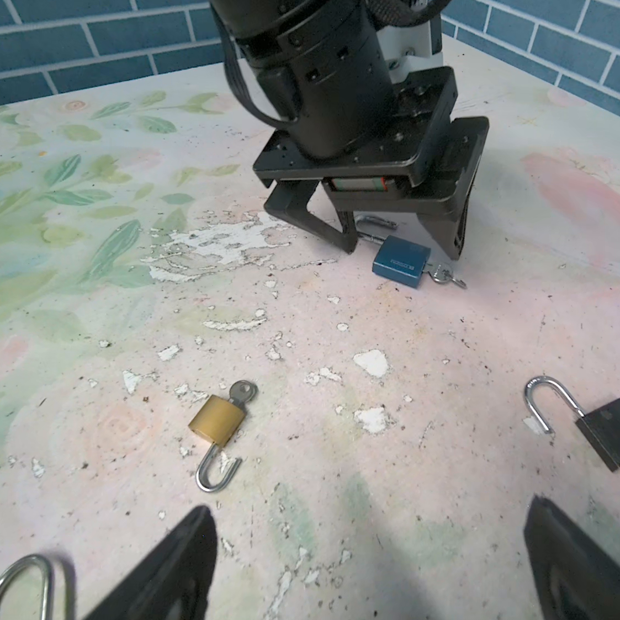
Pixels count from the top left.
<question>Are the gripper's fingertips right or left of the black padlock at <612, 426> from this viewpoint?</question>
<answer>left</answer>
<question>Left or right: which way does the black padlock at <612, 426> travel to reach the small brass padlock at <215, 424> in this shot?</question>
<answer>left</answer>
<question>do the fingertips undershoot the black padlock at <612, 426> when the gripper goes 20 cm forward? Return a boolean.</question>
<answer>false</answer>
